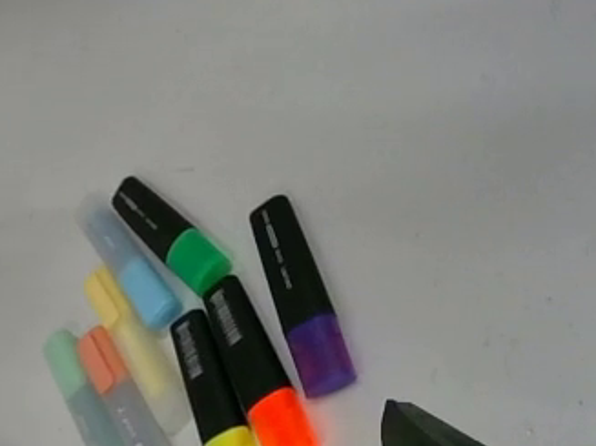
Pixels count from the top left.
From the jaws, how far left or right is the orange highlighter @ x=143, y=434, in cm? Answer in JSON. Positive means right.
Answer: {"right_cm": -2.5}
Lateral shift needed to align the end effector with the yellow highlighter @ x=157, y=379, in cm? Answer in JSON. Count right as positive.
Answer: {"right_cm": -1.7}
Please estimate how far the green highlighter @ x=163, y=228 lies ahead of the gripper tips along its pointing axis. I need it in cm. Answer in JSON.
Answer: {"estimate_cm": 22.2}
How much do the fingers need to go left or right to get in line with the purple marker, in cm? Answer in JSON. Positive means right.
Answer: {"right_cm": 5.6}
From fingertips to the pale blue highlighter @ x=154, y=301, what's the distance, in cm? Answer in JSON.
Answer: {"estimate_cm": 25.1}
